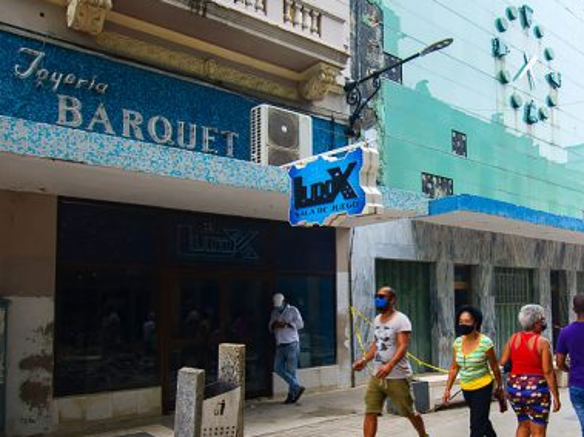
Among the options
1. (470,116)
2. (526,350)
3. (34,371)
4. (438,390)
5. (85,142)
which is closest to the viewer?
(526,350)

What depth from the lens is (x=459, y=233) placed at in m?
13.2

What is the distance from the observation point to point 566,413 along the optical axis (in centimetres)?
750

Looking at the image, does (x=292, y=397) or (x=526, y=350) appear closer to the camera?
(x=526, y=350)

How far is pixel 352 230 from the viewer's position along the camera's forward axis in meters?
11.4

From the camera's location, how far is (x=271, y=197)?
8501mm

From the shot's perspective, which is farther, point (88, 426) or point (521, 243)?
point (521, 243)

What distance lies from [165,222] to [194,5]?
3.26 meters

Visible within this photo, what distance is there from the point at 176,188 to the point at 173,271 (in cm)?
183

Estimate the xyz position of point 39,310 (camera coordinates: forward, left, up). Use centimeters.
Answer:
(813, 325, -125)

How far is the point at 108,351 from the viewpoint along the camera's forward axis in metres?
8.62

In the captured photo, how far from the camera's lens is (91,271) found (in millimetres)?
8676

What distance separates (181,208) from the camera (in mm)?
9488

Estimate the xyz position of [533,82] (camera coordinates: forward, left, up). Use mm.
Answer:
(16375, -7316, 4150)

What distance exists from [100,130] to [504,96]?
436 inches

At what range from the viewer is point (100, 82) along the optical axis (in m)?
8.95

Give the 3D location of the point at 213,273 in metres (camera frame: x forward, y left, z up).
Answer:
(9.69, 1.24, -0.94)

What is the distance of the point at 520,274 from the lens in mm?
14803

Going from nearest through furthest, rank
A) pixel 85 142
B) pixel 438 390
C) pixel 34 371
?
1. pixel 85 142
2. pixel 34 371
3. pixel 438 390

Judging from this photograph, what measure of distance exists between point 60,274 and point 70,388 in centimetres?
156

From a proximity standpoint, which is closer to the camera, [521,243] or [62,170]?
[62,170]

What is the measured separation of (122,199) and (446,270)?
289 inches

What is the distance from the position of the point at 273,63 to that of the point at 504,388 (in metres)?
7.32
